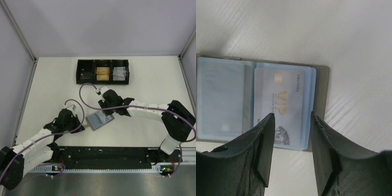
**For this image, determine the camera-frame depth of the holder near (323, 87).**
About 19.4 cm.

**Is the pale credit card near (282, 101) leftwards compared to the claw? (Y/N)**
Y.

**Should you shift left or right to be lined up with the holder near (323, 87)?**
Right.

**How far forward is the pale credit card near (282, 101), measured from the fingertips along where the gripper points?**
About 3.4 cm.

